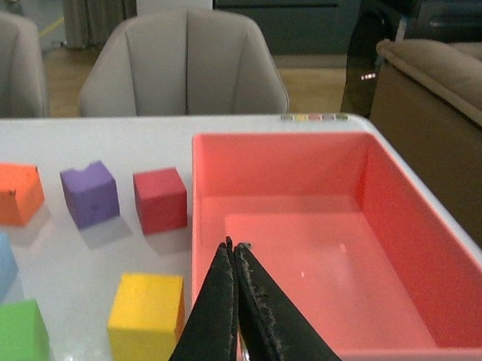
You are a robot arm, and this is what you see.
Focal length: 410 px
Input: how wide would u say the purple cube @ (90, 188) is
Answer in cm. Number only.
Output: 6.9
Input: How wide must the gripper open to fit around the pink cube @ (160, 193)? Answer in cm. Number only.
Output: 6.2
